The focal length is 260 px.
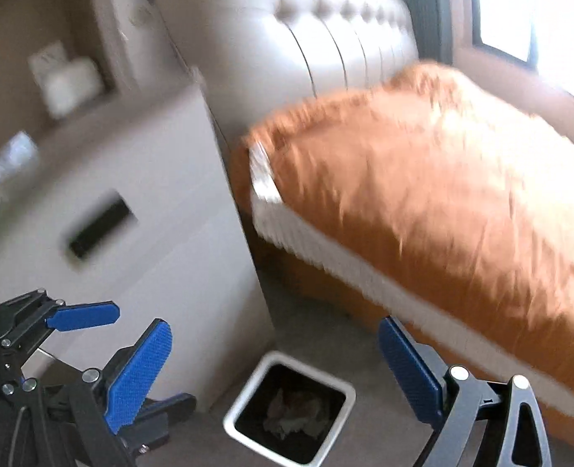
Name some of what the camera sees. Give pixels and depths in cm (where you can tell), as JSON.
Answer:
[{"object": "white-rimmed square waste bin", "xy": [290, 410]}, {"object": "white cabinet", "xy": [150, 235], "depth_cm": 25.5}, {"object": "orange-covered bed", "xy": [442, 209], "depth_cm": 41.7}]

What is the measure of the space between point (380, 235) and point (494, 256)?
221 mm

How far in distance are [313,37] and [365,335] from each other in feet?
3.10

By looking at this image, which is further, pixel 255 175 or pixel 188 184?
pixel 255 175

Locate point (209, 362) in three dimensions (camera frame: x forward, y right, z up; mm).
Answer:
(461, -157, -263)

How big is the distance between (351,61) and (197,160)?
759mm

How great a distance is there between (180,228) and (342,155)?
1.291 feet

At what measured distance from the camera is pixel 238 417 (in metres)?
0.40

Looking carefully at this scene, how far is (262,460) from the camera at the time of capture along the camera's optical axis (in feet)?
1.72

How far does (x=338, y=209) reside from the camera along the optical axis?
1.532 feet

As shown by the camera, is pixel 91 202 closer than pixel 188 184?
Yes

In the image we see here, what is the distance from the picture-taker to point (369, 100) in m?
0.79

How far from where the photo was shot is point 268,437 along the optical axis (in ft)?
1.31

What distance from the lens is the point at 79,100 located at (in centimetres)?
27.5

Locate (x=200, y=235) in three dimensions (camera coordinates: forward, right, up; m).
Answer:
(0.320, -0.111, -0.002)

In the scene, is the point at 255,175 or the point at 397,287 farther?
the point at 255,175

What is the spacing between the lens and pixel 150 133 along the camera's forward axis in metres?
0.21

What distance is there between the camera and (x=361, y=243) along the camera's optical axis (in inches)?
17.66
